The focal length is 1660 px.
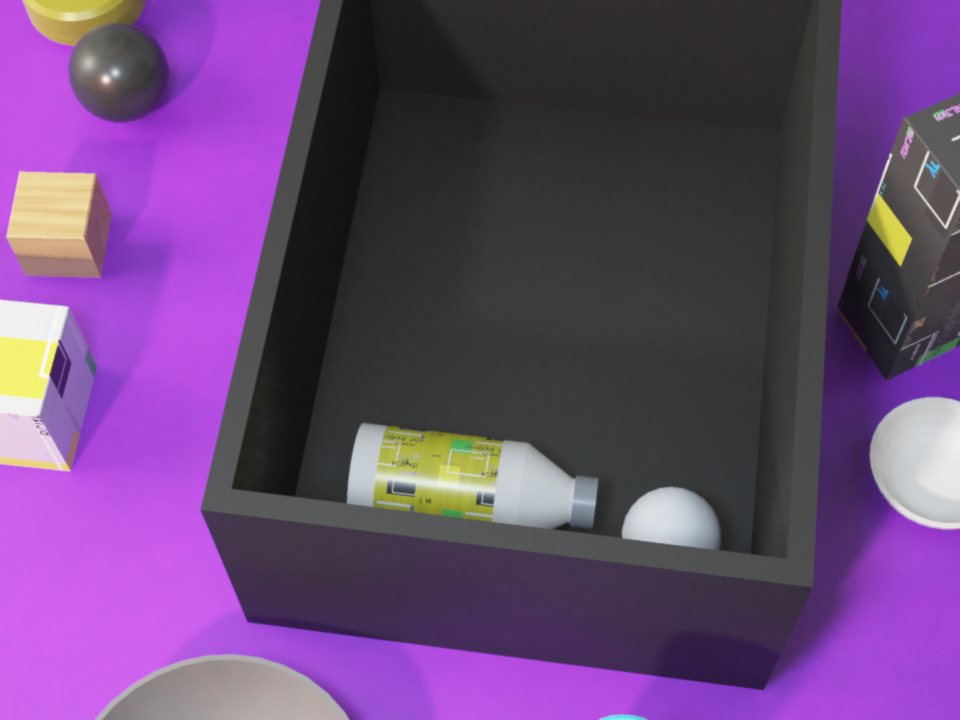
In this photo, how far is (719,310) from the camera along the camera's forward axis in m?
1.06

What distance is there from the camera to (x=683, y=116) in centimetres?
112.2

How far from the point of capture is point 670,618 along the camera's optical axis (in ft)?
2.83

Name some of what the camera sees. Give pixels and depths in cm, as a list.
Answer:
- ball [118,72]: 108.2 cm
- cube [59,224]: 104.0 cm

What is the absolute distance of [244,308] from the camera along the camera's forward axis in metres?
1.07

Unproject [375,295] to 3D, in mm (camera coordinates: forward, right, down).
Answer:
(1066, -67, -41)

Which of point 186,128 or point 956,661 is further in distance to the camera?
point 186,128

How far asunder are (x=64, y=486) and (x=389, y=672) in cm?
23.2

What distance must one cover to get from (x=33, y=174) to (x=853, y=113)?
546 mm

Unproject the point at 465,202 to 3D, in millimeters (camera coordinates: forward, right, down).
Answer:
(1099, -10, -104)

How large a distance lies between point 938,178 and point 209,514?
0.41 m

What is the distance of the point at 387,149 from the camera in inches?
44.06

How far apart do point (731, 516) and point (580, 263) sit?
7.73 inches

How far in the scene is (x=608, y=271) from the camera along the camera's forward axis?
1.07 meters

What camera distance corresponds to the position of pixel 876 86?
114.2cm

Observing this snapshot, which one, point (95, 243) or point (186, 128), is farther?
point (186, 128)

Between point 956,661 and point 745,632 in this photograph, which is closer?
point 745,632

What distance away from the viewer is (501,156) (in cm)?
111.5
